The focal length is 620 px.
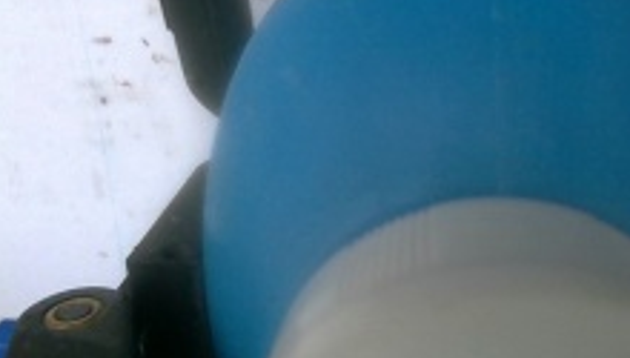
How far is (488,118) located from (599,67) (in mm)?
17

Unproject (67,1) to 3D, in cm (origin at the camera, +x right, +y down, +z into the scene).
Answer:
(-12.3, -8.9, 32.1)

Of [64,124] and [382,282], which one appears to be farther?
[64,124]

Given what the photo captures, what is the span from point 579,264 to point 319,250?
0.110 feet

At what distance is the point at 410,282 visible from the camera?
0.063 m

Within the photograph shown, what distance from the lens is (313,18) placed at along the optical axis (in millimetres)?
89

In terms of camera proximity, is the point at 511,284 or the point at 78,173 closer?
the point at 511,284

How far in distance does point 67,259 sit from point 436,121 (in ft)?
1.138

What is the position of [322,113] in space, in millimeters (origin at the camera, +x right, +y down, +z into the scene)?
(1, -9, 85)

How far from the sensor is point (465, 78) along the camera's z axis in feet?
0.263

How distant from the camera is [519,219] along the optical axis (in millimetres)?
69

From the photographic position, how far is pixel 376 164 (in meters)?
0.081

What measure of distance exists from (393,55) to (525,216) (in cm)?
2.8

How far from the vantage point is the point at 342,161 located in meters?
0.083

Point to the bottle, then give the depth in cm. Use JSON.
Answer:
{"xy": [479, 118], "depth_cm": 7.9}

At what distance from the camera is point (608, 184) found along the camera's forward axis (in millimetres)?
76

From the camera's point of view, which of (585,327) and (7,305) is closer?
(585,327)

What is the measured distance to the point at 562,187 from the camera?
0.076 meters
